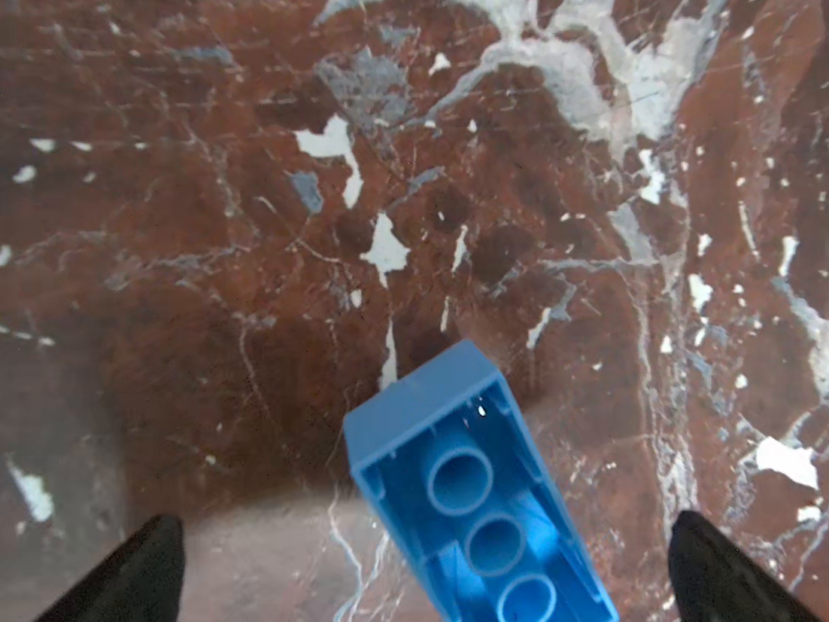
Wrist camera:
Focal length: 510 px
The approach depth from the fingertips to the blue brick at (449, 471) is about 1 centimetre.
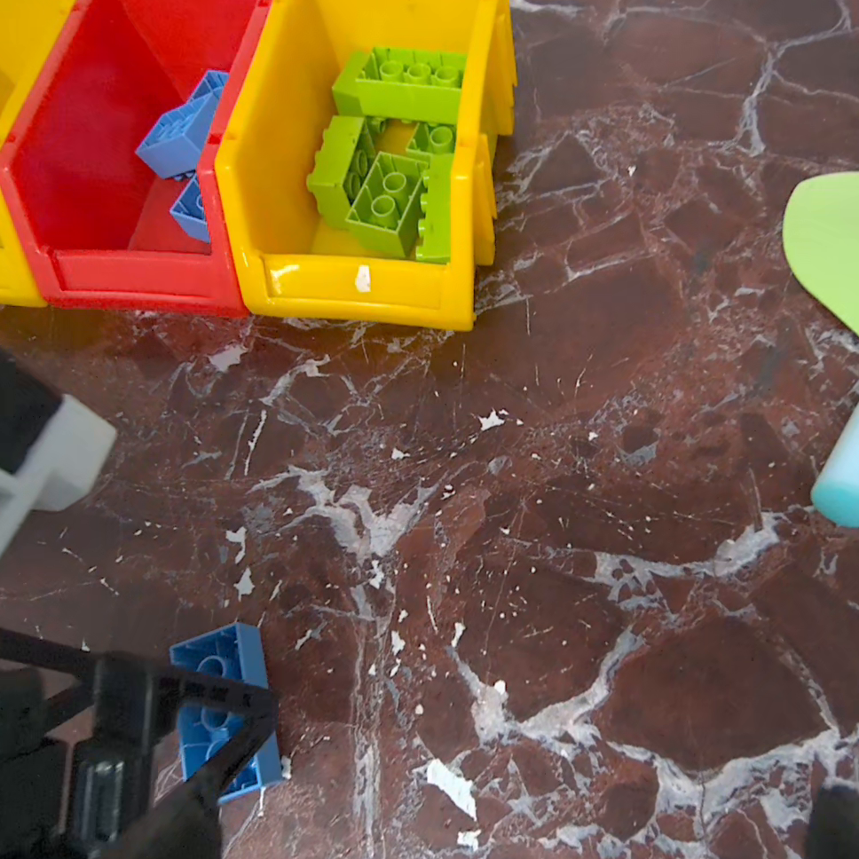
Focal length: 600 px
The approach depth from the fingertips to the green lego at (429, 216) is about 27 centimetres.
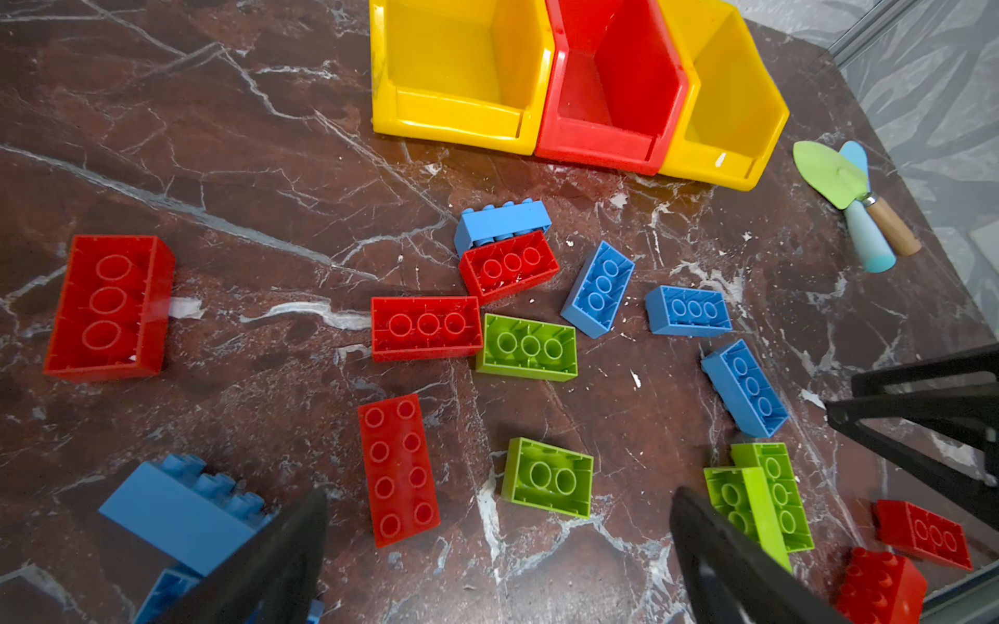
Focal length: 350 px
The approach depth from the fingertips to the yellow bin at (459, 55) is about 33 centimetres.
